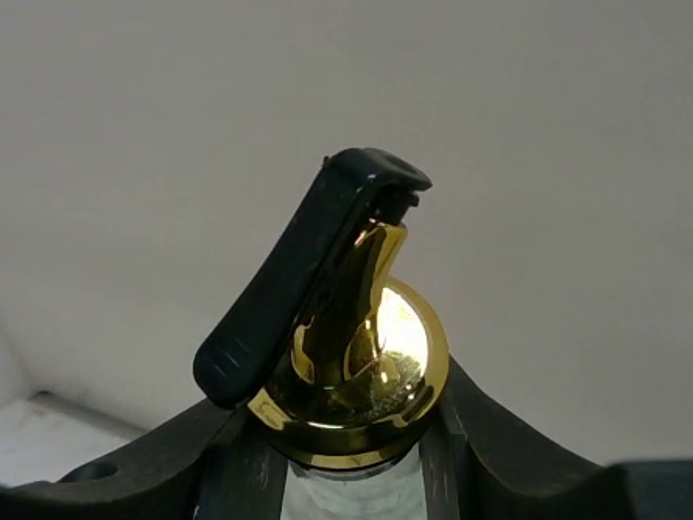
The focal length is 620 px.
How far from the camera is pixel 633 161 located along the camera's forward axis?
0.36m

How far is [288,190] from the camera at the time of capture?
0.49m

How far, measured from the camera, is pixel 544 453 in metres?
0.08

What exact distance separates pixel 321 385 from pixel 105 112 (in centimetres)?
51.7

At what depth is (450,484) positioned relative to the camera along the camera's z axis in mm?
83

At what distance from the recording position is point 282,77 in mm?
445

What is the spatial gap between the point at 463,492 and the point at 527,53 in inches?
13.21

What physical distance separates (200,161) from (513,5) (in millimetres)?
284

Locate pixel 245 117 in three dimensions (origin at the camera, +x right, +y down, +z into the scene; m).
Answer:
(-0.077, -0.109, 0.478)

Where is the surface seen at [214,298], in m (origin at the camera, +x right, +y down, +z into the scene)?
(-0.127, 0.037, 0.603)

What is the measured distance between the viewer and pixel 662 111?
339mm

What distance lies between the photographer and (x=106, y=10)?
49.1cm

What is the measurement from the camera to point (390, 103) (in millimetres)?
416

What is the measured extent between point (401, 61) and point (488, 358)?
0.24 meters

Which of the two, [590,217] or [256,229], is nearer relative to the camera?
[590,217]

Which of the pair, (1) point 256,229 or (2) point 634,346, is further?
(1) point 256,229

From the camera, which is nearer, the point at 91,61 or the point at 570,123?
the point at 570,123

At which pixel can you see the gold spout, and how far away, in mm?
[352,365], 97 mm
